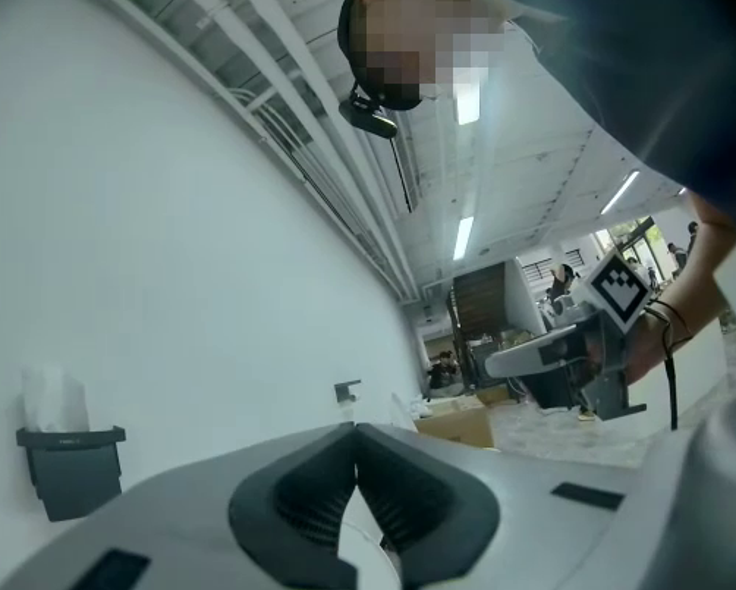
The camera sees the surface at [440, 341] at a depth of 208in.
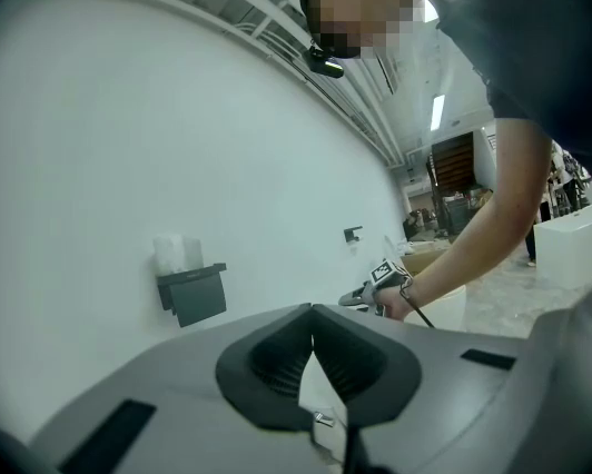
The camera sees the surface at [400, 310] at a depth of 12in.
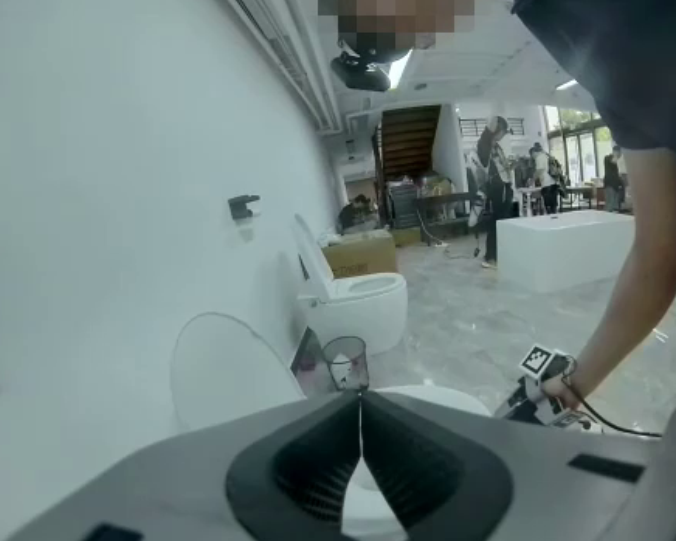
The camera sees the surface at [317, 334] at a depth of 58in.
